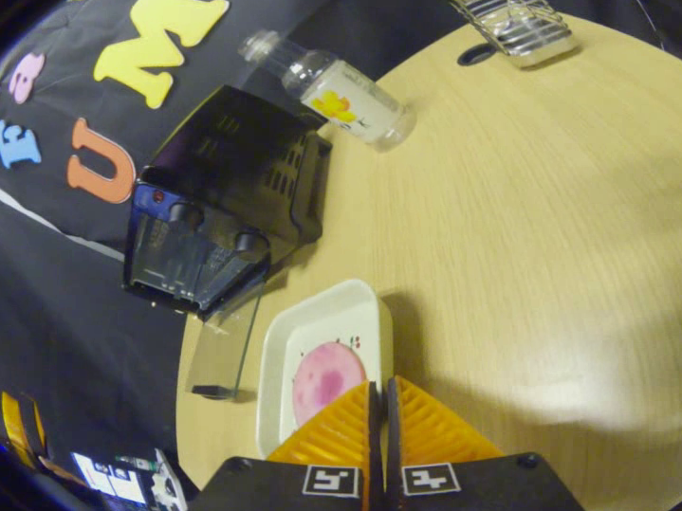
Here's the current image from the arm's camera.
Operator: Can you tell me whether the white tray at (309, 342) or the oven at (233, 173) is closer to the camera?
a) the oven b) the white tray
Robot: b
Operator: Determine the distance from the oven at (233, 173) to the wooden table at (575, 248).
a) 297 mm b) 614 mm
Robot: a
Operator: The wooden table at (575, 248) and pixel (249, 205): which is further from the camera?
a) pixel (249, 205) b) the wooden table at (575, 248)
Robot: a
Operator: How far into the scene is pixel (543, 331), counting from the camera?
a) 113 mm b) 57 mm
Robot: a
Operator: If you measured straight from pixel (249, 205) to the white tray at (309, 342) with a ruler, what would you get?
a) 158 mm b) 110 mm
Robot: a
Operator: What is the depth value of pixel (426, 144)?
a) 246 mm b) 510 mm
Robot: a
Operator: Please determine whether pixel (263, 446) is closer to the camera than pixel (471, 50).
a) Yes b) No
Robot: a
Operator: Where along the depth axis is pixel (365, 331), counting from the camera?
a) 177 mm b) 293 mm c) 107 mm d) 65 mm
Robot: a
